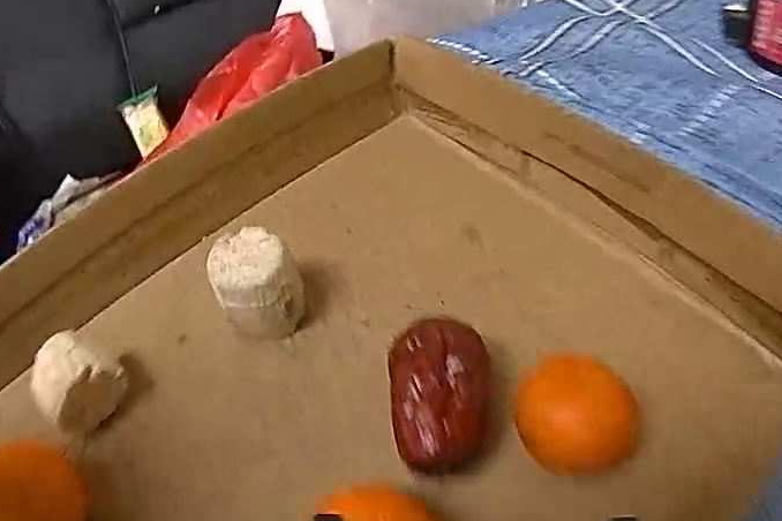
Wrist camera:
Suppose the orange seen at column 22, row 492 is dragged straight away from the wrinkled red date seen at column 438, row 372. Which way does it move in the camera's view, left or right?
Left
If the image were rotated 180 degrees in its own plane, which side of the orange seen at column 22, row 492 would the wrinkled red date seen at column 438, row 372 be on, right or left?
Left
